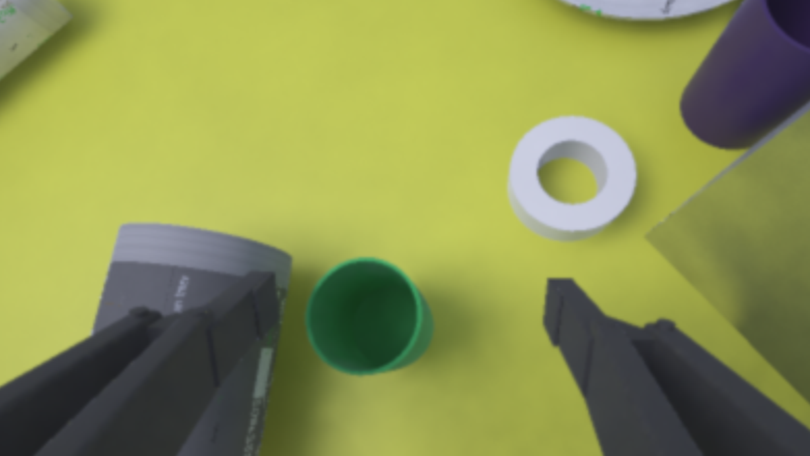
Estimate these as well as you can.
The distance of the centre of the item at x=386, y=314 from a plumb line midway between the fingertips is 2 centimeters.
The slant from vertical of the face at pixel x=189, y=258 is 67°.
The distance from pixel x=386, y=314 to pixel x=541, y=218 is 9 centimeters.
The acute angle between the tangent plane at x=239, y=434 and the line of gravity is 14°.
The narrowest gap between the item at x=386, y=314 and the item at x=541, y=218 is 6 centimeters.
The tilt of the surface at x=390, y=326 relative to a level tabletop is 0°.
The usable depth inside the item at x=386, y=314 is 5 centimeters.
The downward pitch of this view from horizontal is 71°.
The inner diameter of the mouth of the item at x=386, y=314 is 4 centimeters.
